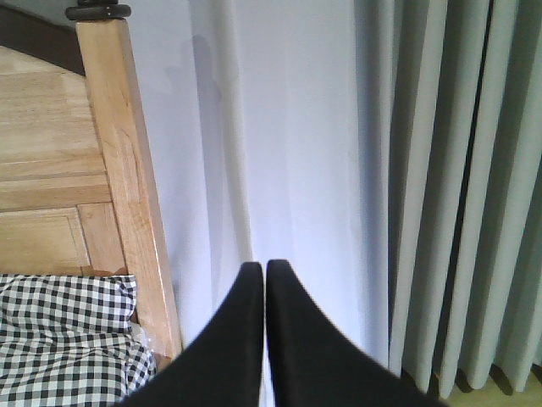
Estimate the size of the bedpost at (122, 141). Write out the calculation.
Real size ≈ 60.3 cm
Edge pixels: (100, 19), (161, 354)
Size in the image = √((161 − 100)² + (354 − 19)²) = 341 px
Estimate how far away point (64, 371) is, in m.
0.61
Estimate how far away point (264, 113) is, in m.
0.77
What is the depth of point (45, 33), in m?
0.62
